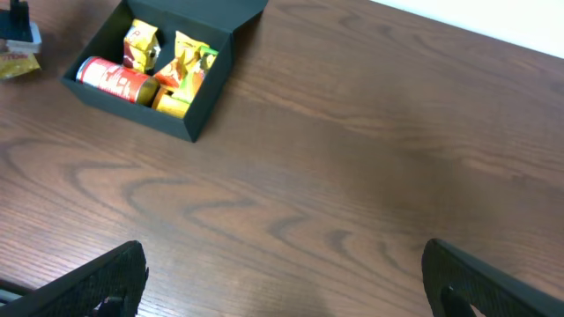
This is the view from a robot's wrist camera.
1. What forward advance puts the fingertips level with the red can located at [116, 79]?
About 36.5 centimetres.
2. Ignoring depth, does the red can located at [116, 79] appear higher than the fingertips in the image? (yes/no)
Yes.
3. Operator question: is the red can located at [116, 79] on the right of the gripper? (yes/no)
No.
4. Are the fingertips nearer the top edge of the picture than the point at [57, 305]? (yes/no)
Yes.
